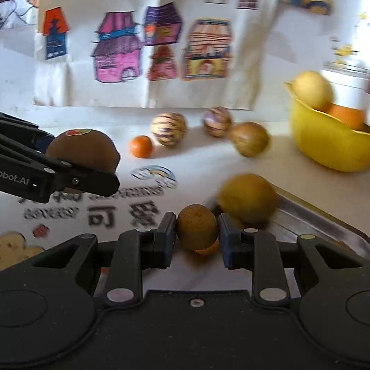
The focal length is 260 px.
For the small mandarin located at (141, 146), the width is 3.4 centimetres.
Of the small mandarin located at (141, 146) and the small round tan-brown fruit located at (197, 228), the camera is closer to the small round tan-brown fruit.
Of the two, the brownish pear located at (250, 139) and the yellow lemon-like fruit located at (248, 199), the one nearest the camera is the yellow lemon-like fruit.
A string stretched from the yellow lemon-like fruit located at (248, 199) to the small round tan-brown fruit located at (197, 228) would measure 12.7 centimetres.
